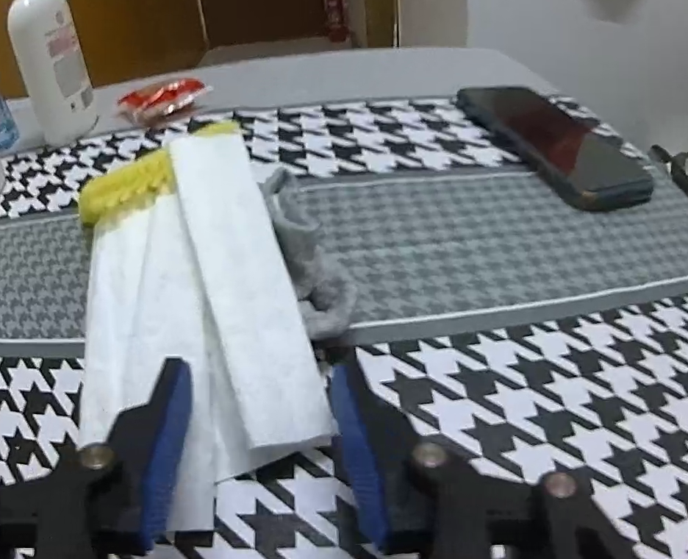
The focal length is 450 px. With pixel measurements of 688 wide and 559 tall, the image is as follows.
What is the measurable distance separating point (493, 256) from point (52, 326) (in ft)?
0.691

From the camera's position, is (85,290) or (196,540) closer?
(196,540)

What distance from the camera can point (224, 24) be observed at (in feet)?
10.695

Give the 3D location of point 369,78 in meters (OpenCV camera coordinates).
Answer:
(0.029, -0.186, 0.392)

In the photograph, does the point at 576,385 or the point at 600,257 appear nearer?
the point at 576,385

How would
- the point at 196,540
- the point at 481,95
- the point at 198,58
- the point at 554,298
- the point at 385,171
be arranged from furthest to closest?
the point at 198,58, the point at 481,95, the point at 385,171, the point at 554,298, the point at 196,540

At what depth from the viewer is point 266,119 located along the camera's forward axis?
33.2 cm

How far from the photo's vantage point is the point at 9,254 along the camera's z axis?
0.715 ft

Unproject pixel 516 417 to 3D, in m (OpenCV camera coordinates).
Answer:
(0.062, 0.048, 0.146)

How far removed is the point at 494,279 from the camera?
0.643 feet

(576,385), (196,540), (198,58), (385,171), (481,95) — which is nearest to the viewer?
(196,540)

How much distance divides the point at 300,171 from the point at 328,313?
0.448 ft

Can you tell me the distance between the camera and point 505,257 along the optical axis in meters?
0.207

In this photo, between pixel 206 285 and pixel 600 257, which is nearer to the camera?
pixel 206 285

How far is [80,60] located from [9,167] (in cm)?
11.8

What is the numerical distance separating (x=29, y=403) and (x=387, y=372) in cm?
14.3

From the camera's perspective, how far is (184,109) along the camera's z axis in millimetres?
361

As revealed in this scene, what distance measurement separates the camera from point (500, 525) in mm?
72

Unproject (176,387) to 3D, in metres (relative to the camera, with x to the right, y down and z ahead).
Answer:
(-0.041, 0.027, 0.104)

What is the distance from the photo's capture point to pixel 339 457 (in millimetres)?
138

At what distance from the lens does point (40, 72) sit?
0.913 ft

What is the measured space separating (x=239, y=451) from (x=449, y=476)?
0.076 meters

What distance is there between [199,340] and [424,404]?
7.9 cm
